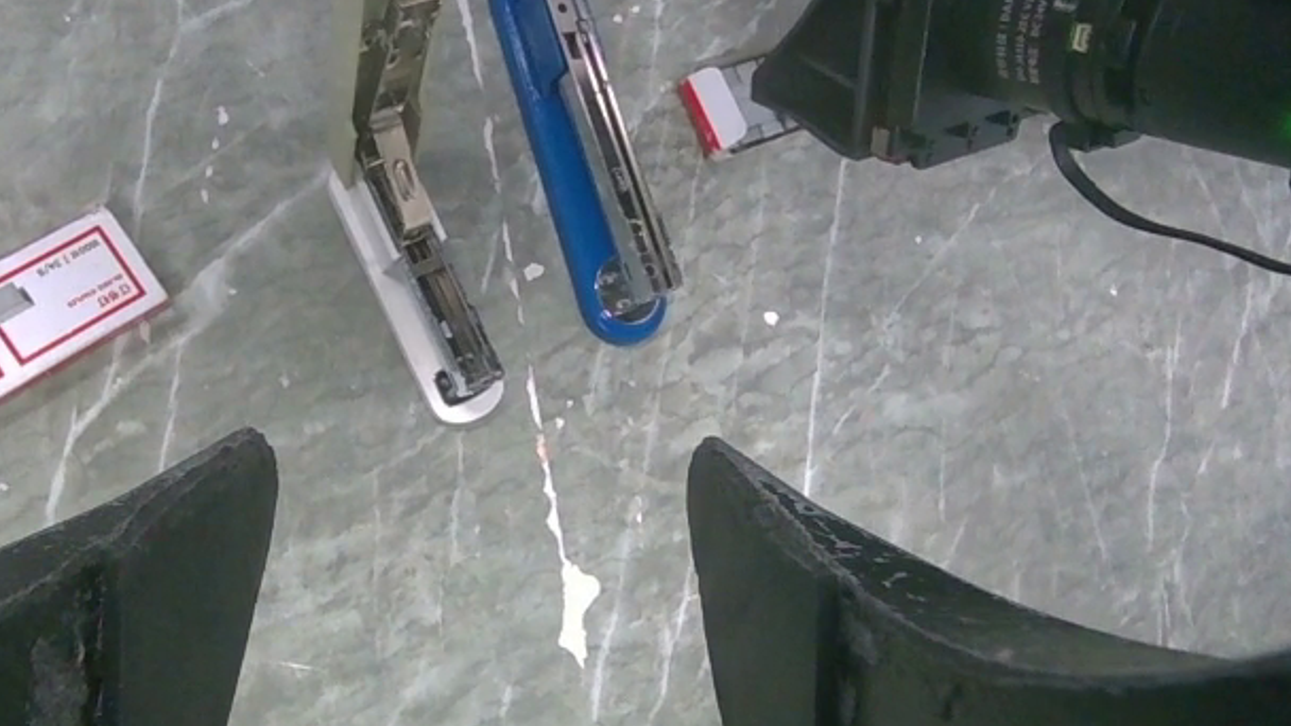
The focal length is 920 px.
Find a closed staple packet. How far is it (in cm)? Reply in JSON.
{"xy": [32, 313], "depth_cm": 28.2}
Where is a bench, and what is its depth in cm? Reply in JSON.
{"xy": [1105, 463], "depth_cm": 46.4}
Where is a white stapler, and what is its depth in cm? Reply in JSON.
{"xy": [412, 232], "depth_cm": 31.6}
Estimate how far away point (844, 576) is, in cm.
8.8
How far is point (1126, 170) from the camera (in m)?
0.503
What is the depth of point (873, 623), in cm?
7.4
